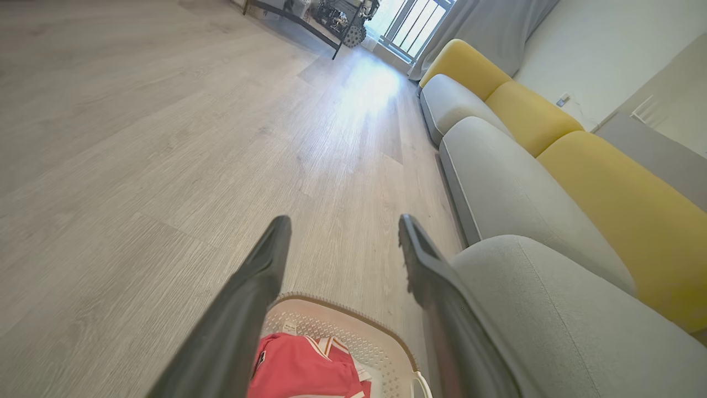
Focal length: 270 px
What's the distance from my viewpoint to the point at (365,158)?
125.8 cm
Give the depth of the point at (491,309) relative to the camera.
55.3 cm
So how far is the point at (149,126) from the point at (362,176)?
73.7 cm
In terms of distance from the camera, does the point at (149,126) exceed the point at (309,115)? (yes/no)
no
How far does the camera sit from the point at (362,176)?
113.6 cm
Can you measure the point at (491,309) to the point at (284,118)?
98.4 cm
